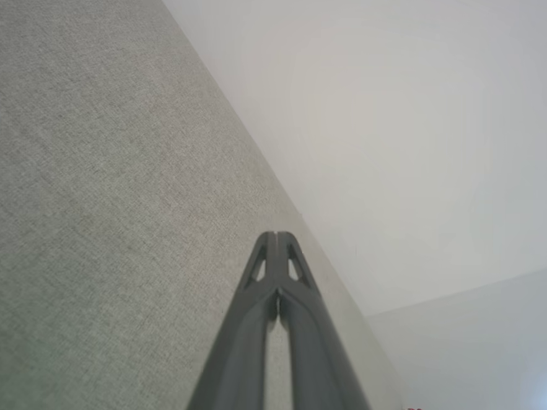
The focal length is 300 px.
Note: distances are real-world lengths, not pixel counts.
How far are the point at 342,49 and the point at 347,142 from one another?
17.0 centimetres

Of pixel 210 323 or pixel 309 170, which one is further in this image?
pixel 309 170

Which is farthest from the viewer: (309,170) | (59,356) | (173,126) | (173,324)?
(309,170)

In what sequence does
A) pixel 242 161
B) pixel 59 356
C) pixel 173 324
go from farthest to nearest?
1. pixel 242 161
2. pixel 173 324
3. pixel 59 356

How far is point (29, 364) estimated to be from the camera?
137 mm

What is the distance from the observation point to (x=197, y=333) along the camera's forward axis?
21.1 centimetres

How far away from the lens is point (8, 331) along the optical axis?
0.441ft

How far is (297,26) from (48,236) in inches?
18.72

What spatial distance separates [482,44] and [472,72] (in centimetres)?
4.1

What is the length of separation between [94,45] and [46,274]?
0.17 metres

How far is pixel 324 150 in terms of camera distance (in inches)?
23.84

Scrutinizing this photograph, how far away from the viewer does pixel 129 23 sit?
278 millimetres

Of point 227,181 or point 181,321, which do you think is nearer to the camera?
point 181,321

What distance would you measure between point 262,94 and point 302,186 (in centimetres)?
21.6

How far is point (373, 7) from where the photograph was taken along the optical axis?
1.440ft

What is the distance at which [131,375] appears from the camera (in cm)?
16.9

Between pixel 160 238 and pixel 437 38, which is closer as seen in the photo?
pixel 160 238

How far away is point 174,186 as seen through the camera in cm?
23.9

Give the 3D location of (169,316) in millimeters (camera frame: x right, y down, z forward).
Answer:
(-65, 70, 197)

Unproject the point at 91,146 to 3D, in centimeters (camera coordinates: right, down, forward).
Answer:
(-11.4, -3.7, 19.1)

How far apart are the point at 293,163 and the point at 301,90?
0.503 ft

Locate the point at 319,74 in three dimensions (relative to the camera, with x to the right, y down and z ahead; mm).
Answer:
(82, -229, 519)

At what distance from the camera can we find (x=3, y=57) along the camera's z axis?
0.536 feet
